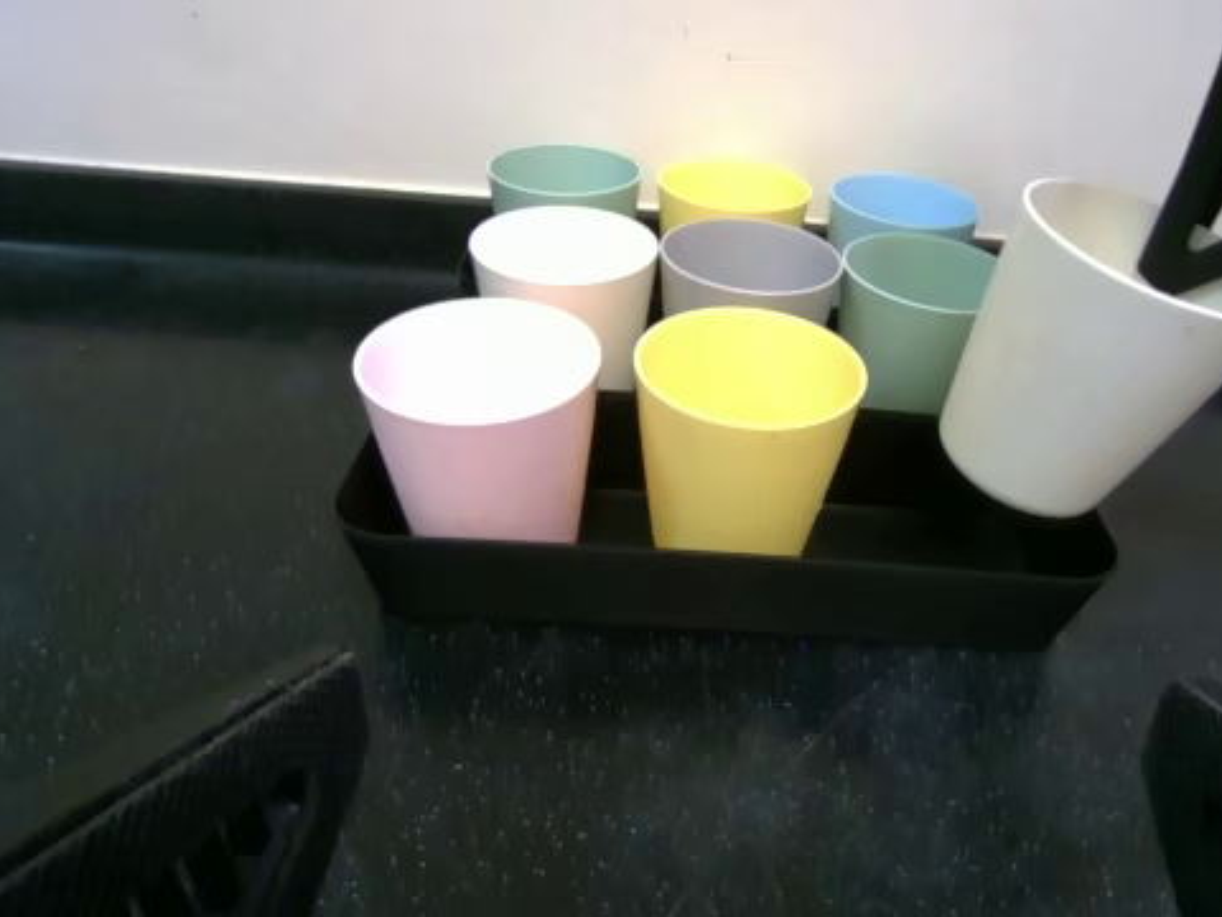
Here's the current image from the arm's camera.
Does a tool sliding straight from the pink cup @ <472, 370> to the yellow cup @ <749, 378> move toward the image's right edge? yes
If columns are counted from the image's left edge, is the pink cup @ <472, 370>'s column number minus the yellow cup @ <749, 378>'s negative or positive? negative
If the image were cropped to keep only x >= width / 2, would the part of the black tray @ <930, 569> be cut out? no
